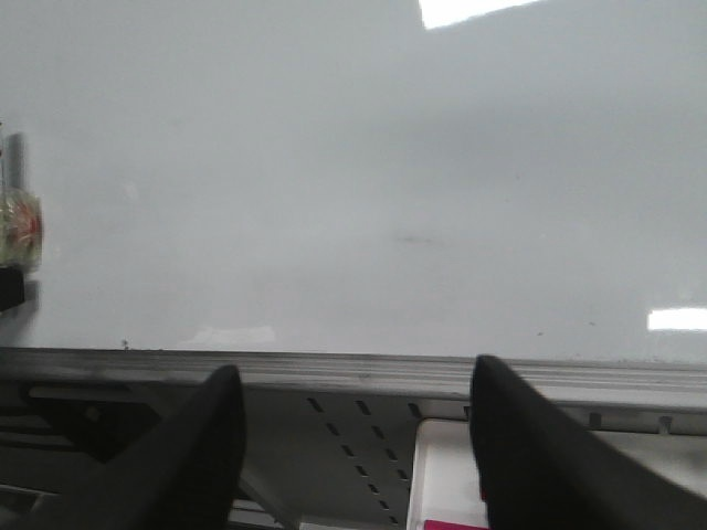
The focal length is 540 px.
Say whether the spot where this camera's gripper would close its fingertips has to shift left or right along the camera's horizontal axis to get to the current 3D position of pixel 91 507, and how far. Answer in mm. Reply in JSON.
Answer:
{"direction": "left", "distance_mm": 33}

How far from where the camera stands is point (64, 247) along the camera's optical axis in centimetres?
33.6

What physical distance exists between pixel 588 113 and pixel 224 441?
0.679 ft

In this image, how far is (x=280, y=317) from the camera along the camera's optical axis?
0.289 m

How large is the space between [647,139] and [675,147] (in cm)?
1.1

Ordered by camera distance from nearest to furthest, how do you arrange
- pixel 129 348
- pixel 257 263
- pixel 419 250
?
1. pixel 419 250
2. pixel 257 263
3. pixel 129 348

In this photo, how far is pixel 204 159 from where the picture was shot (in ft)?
0.987

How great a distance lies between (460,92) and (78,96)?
22.9cm

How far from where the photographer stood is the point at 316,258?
0.923 feet

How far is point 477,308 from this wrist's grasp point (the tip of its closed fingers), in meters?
0.148

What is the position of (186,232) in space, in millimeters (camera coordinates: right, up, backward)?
(-97, 12, -307)

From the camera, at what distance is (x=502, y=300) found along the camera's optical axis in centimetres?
25.1

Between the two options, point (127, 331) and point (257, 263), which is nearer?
point (257, 263)

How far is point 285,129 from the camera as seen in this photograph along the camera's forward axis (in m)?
0.284

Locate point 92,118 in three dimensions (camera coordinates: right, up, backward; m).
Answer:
(-0.159, 0.080, -0.325)

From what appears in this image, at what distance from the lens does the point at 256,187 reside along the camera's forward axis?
0.291 m

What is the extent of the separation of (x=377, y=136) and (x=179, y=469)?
21.3 centimetres

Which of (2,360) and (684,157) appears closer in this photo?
(684,157)

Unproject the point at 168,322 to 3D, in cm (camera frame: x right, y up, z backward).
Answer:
(-10.9, -4.0, -31.2)

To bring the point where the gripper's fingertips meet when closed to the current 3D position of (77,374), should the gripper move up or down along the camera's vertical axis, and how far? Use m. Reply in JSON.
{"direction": "down", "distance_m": 0.042}

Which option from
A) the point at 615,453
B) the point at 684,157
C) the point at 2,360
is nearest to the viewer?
the point at 615,453

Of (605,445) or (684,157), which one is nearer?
(605,445)

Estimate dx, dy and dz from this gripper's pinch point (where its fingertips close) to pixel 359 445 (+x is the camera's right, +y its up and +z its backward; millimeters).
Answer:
(0, -131, -342)

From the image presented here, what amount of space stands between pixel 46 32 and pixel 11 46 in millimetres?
30

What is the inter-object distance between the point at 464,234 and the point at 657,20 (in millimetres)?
118

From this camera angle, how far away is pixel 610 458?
0.076 metres

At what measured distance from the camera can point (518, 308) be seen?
24.8cm
